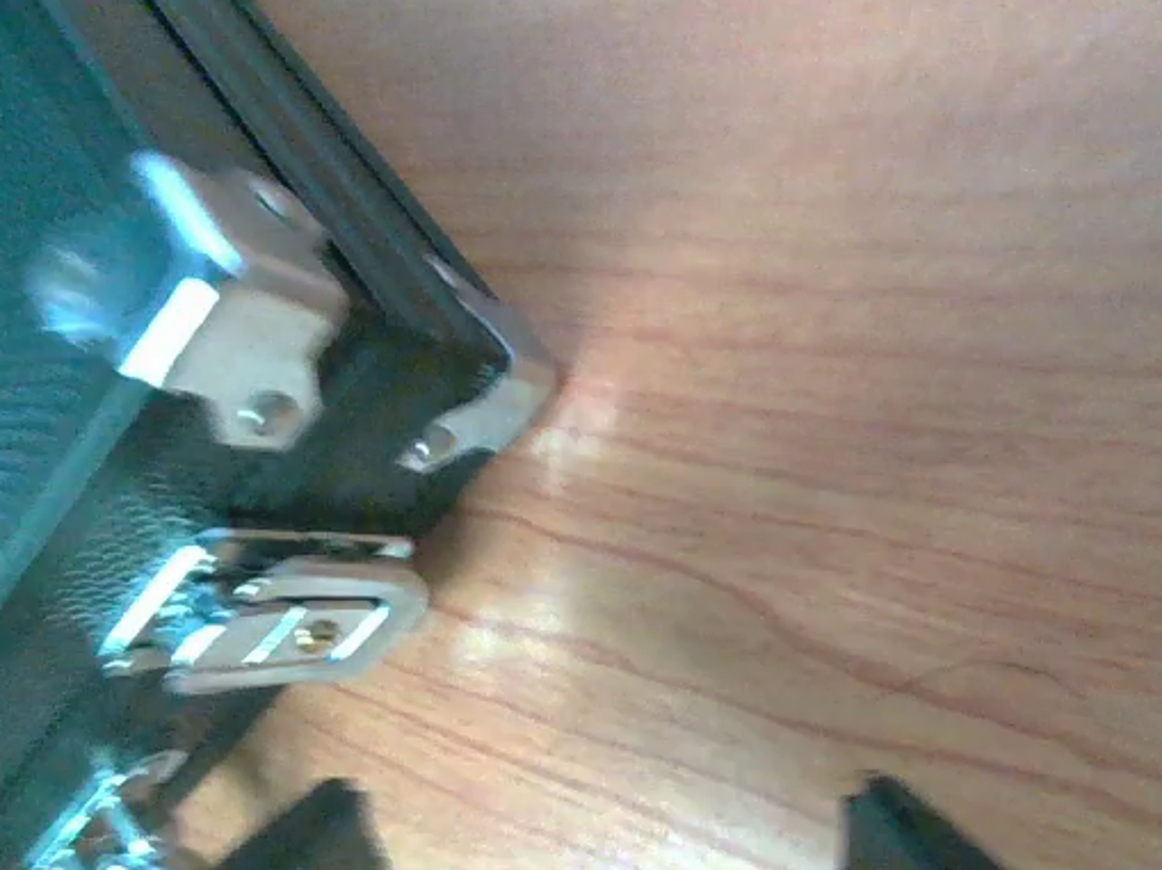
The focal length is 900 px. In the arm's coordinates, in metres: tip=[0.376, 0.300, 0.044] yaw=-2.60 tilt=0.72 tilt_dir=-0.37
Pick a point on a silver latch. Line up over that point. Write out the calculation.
Silver latch: at (243, 610)
Going straight down, the gripper lands at: (706, 780)
Gap right in the picture ≈ -0.044 m
Gap up in the picture ≈ 0.023 m
Picture right, in the arm's axes = (cos(yaw), sin(yaw)) = (cos(-2.60), sin(-2.60)) = (-0.857, -0.516)
Picture up, in the arm's axes = (-sin(yaw), cos(yaw)) = (0.516, -0.857)
Move = gap right × picture right + gap up × picture up = -0.044 × (-0.857, -0.516) + 0.023 × (0.516, -0.857) = (0.050, 0.003) m
New position = tip + move = (0.376, 0.300) + (0.050, 0.003) = (0.426, 0.303) m
Distance to move = √(0.050² + 0.003²) = 0.050 m
Lined up to begin with (within 0.02 m)? 0.050 ≥ 0.02, so no
